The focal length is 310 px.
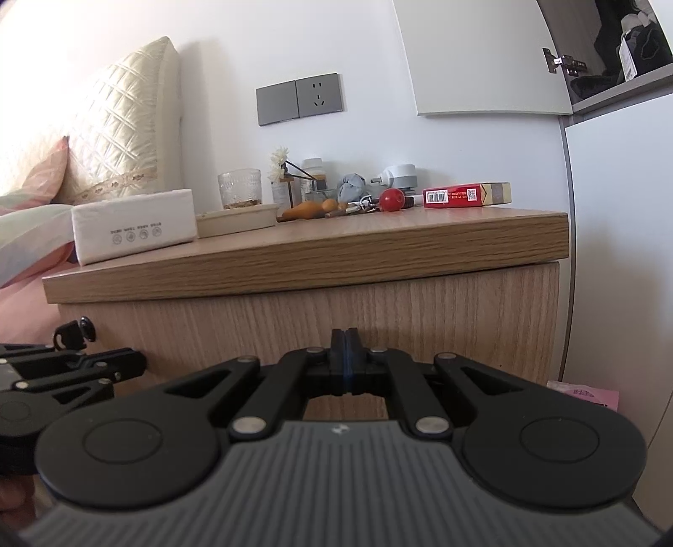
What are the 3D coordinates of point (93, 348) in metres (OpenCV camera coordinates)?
(-0.214, 0.074, 0.198)

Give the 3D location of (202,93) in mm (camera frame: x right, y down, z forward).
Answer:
(-320, -384, 588)

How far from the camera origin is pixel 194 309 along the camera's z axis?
0.563ft

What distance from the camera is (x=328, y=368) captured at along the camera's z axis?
0.097 meters

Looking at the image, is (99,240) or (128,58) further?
(128,58)

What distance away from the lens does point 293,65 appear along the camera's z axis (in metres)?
0.559

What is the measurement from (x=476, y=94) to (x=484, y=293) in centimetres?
53.0

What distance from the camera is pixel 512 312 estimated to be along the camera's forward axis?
0.153 meters

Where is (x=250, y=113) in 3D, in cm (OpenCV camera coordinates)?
(-19.4, -31.3, 58.9)

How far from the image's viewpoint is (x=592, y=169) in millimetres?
438

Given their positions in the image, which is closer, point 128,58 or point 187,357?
point 187,357

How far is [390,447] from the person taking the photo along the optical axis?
52 millimetres

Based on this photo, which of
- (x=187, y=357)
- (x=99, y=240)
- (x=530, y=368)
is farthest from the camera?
(x=99, y=240)

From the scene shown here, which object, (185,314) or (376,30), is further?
(376,30)

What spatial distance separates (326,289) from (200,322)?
0.081m

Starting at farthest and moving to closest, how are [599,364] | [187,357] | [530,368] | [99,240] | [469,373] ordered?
[599,364] > [99,240] > [187,357] > [530,368] > [469,373]

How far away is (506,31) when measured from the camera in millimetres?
460

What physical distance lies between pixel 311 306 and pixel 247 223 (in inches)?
9.75

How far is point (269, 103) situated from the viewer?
57.9 centimetres

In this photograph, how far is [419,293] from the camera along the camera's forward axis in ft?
0.502

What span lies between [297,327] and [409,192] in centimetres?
43.0

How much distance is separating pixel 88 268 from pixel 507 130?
27.33 inches
